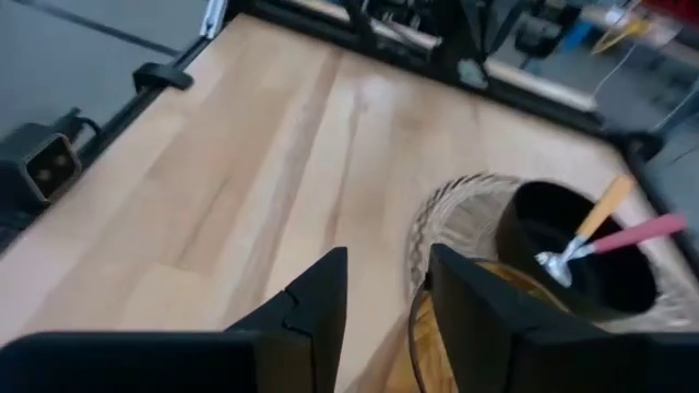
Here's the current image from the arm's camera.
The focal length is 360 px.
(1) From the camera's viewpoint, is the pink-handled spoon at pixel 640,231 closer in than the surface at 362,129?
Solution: Yes.
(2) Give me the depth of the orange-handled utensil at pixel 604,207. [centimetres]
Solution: 38.7cm.
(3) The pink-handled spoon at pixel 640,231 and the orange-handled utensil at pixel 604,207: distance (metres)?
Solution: 0.040m.
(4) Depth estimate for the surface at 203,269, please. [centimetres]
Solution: 28.6cm.
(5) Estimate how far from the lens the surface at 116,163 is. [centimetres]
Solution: 32.5cm.
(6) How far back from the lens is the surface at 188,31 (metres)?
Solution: 0.503m.
